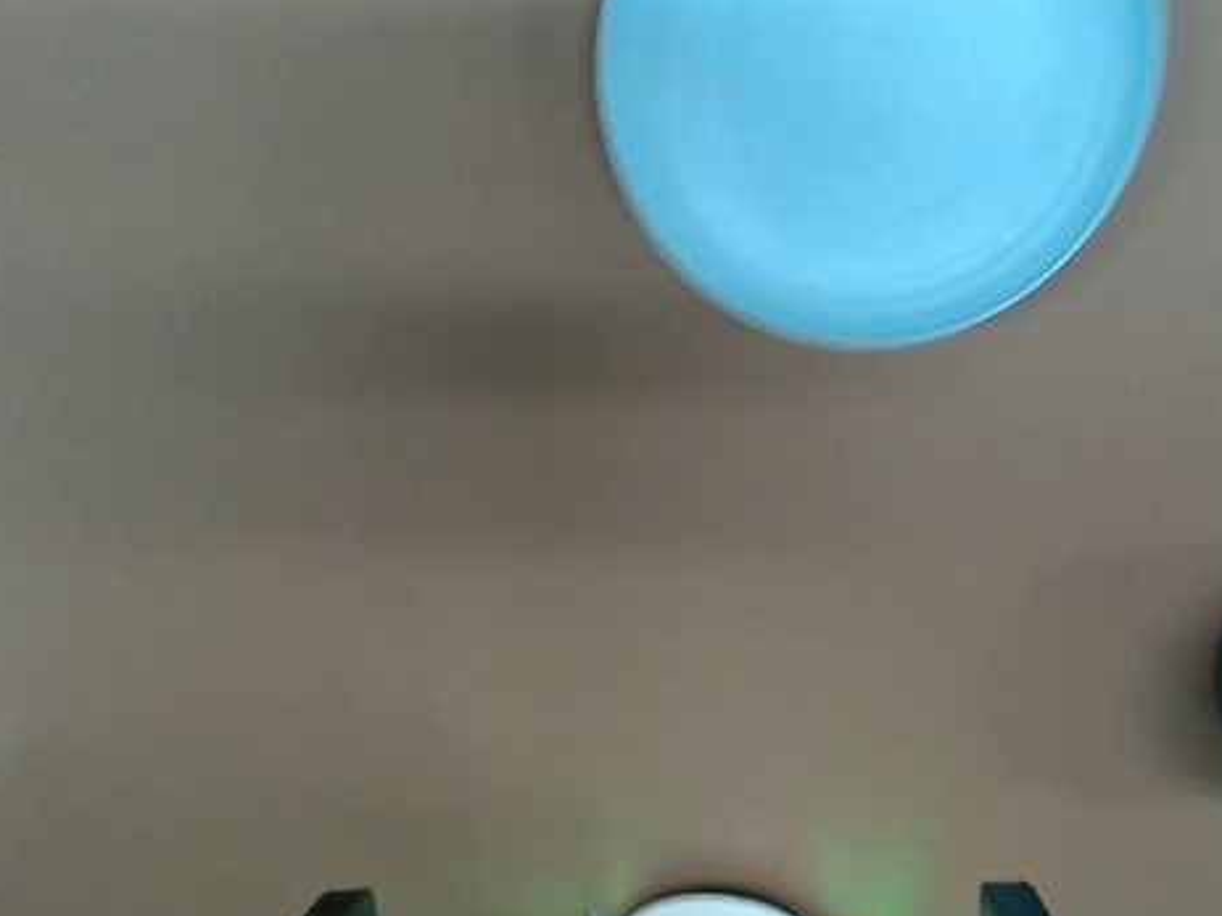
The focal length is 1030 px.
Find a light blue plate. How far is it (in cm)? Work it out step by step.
Position in the image: (877, 98)
Opposite edges: (603, 118), (1152, 118)
Size in the image = 1152 - 603 = 549 px
Physical size ≈ 20.5 cm
Distance from the camera = focal length * physical size / size in the image = 1030 * 20.5 / 549 = 38.5 cm
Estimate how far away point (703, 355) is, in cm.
45.6
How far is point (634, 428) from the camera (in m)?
0.478
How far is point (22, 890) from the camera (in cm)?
71.5
